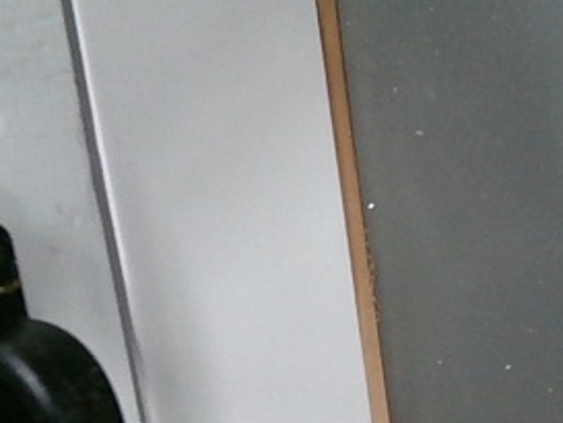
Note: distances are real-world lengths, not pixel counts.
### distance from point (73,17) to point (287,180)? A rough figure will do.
83 millimetres

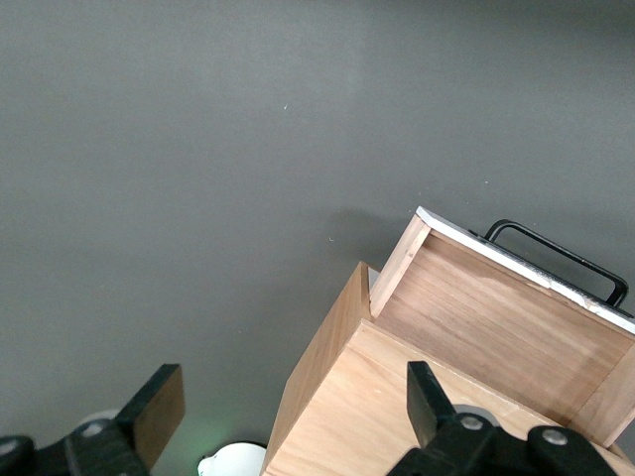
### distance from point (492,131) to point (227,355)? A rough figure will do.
546 millimetres

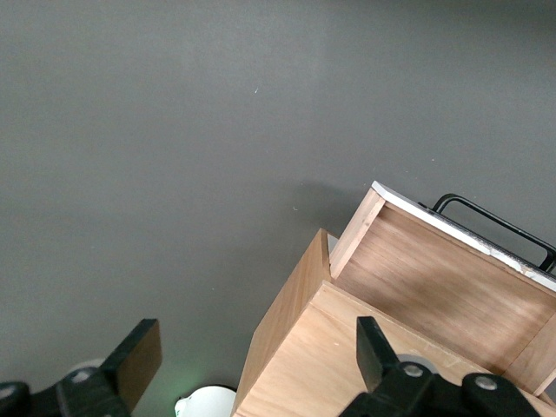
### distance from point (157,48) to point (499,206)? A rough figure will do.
611 millimetres

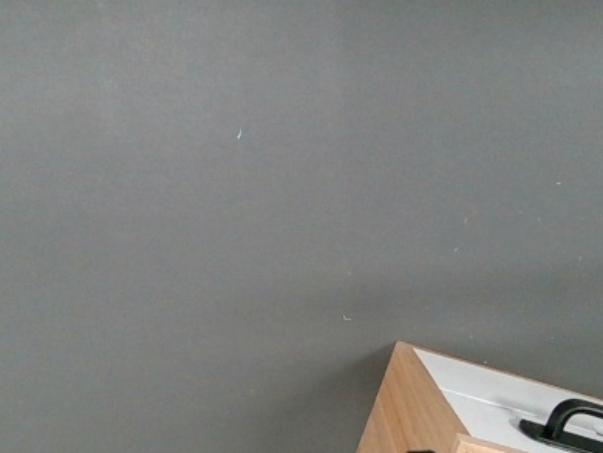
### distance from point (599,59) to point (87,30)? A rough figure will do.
467 millimetres

